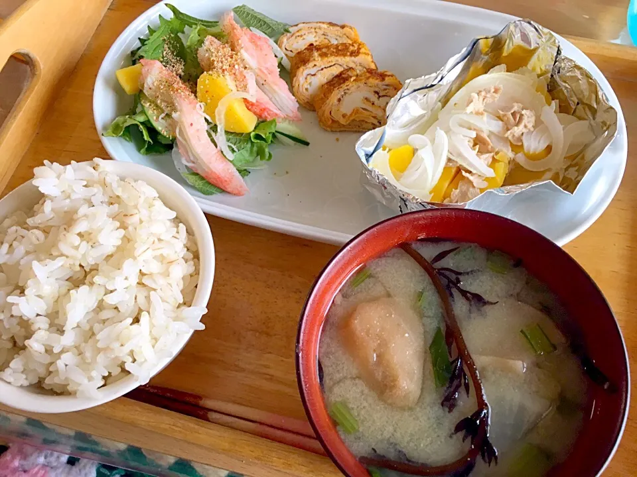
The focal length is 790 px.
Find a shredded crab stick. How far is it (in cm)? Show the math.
Location: (189, 127)
Endpoints: (145, 59), (235, 195)
Size in the image = √((235 - 145)² + (195 - 59)²) = 163 px
Real size ≈ 8.6 cm
Distance = focal length × real size / size in the image = 790 × 8.6 / 163 = 41.7 cm
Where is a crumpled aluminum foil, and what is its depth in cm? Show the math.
Location: (456, 75)
Endpoints: (356, 147), (595, 81)
Size in the image = √((595 - 356)² + (147 - 81)²) = 248 px
Real size ≈ 12.7 cm
Distance = focal length × real size / size in the image = 790 × 12.7 / 248 = 40.5 cm
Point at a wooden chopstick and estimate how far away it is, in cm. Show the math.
Location: (225, 417)
Endpoints: (134, 389), (319, 443)
Size in the image = √((319 - 134)² + (443 - 389)²) = 193 px
Real size ≈ 8.9 cm
Distance = focal length × real size / size in the image = 790 × 8.9 / 193 = 36.4 cm
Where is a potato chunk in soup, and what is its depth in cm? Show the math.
Location: (387, 349)
Endpoints: (369, 301), (409, 406)
Size in the image = √((409 - 369)² + (406 - 301)²) = 112 px
Real size ≈ 4.8 cm
Distance = focal length × real size / size in the image = 790 × 4.8 / 112 = 33.9 cm
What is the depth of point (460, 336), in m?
0.35
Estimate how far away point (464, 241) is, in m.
0.35
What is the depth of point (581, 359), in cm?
33.5
